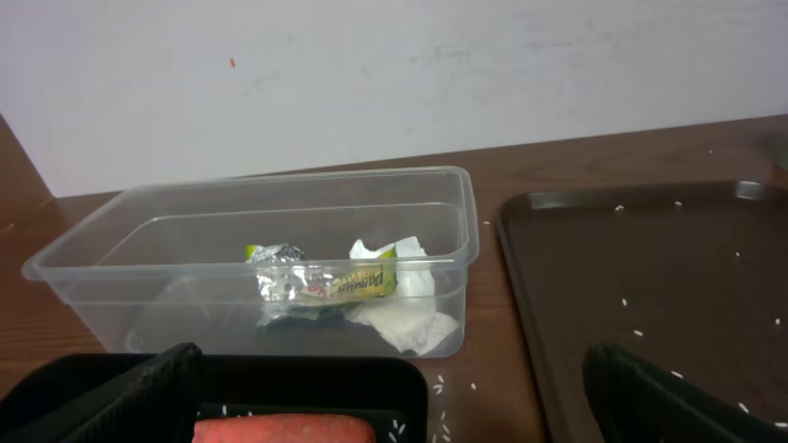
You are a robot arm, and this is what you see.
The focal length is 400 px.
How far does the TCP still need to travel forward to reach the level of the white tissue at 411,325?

14.5 cm

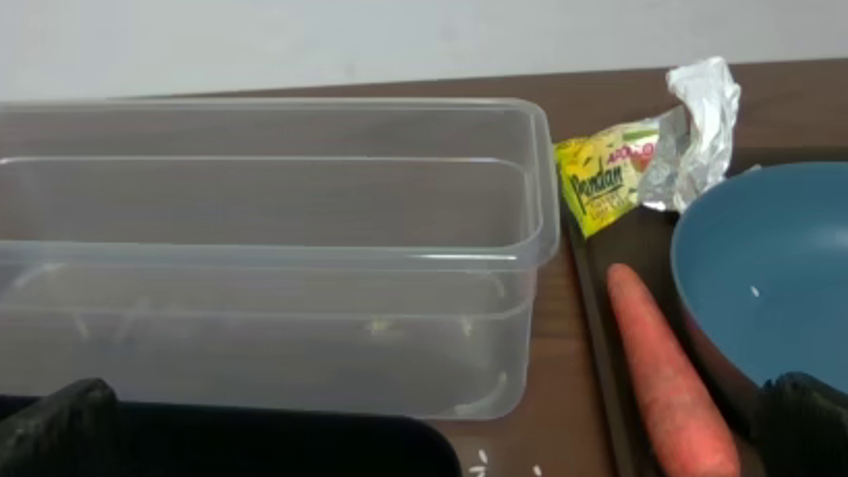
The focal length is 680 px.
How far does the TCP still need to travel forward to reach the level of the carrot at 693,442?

10.5 cm

